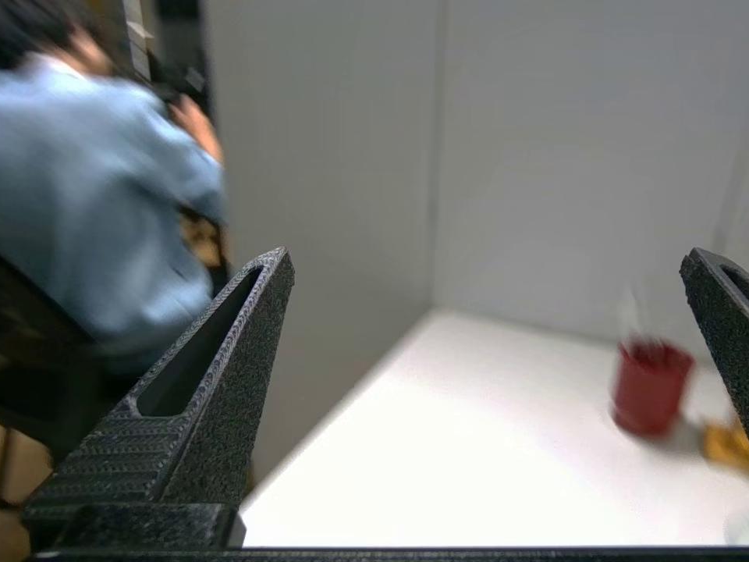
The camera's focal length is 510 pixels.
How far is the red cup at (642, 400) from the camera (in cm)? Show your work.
Actual span ≈ 11.1 cm
Edges: (632, 433), (661, 340)
Span in pixels = √((661 - 632)² + (433 - 340)²) = 97 px
Depth = focal length · actual span / span in pixels = 510 · 11.1 / 97 = 58.4 cm
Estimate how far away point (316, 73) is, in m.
0.782
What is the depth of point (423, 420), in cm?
56.0
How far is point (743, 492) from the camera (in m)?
0.477
